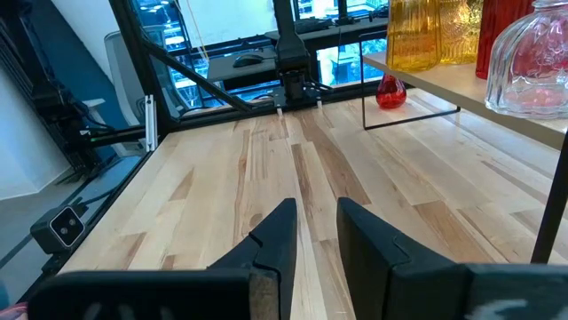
Identify whether the yellow vase located at (413, 32) is left or right of the gripper in the image.
right
How far ahead, along the approach direction, is the yellow vase located at (413, 32) from the gripper fingers? I need it in centimetres. A rough figure will do.
around 28 cm
In the tool frame, what's the up-or-down component of the offset to the yellow vase located at (413, 32) from the tool axis? I need it in centimetres. A rough figure will do.
8 cm up
